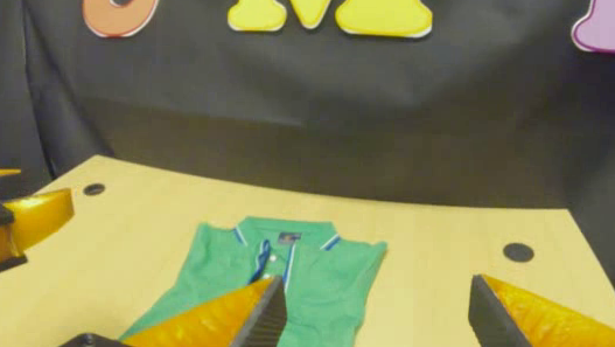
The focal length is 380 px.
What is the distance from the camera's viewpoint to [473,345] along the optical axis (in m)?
0.382

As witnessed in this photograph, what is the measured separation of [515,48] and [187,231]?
0.629m

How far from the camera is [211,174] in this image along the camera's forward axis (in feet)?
2.586

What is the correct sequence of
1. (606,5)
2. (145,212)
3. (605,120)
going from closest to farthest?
(606,5) → (605,120) → (145,212)

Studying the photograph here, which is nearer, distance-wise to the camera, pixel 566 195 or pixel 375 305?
pixel 375 305

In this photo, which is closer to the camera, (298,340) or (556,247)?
(298,340)

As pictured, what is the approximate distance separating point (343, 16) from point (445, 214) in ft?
1.414

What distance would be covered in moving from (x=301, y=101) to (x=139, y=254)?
401 millimetres

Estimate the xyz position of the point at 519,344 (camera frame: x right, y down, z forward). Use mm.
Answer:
(60, 62, 89)

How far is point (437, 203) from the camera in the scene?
68.0 centimetres

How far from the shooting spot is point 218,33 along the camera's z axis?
607 mm

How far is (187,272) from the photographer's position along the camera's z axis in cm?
51.6

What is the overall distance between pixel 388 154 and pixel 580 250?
1.289ft

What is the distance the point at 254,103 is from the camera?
64.5 cm

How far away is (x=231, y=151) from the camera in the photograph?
72.8cm

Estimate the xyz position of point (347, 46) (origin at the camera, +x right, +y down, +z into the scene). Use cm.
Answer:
(5.8, -22.3, 54.5)

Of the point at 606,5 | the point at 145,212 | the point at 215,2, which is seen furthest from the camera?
the point at 145,212

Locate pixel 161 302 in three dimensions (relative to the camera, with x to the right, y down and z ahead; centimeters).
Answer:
(-20.6, 20.4, 46.0)

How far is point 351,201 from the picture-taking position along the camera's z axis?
0.708m

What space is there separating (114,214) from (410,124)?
1.911 ft

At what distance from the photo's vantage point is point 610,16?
36.6 centimetres

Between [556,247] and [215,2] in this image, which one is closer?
[556,247]

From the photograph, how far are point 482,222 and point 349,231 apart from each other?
0.785 feet
